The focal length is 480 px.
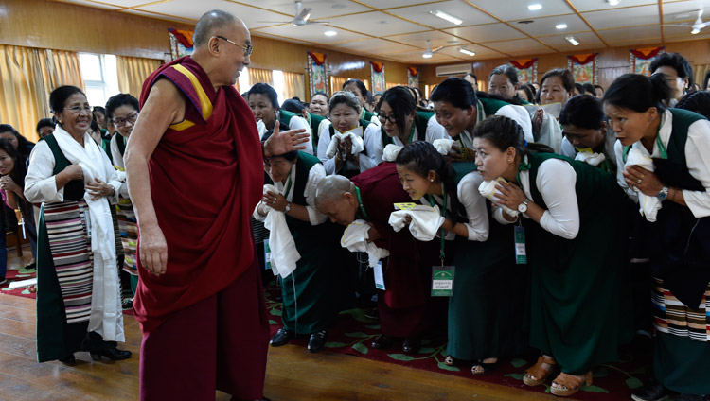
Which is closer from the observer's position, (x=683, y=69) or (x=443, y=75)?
(x=683, y=69)

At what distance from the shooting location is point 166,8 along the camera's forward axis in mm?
6668

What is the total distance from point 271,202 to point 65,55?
205 inches

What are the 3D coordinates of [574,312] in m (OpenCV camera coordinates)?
(0.90, 0.46, 1.98)

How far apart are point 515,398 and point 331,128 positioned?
2.11m

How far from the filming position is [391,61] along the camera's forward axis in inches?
543

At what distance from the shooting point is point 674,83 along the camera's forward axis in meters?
2.55

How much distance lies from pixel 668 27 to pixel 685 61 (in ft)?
28.4

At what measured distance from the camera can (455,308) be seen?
7.25 feet

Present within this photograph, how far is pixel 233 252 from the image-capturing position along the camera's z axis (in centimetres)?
175

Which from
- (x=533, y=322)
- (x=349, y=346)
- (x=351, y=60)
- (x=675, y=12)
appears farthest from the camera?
(x=351, y=60)

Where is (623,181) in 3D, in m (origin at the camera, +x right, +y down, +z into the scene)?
(1.11, -0.08, 2.00)

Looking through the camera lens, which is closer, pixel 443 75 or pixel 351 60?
pixel 351 60

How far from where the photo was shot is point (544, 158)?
193 cm

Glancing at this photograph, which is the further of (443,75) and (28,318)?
(443,75)

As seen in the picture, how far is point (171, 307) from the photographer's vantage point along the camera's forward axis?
5.39 ft

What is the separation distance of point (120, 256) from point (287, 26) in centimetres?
577

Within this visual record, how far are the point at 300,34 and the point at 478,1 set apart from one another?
3.60 metres

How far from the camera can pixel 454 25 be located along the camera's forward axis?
8703 millimetres

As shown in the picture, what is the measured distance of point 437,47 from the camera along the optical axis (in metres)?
11.5

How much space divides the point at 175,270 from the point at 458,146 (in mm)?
1469

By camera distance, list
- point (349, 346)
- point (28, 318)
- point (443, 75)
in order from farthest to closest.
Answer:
point (443, 75), point (28, 318), point (349, 346)

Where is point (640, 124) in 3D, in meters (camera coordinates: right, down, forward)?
(0.99, -0.27, 1.69)
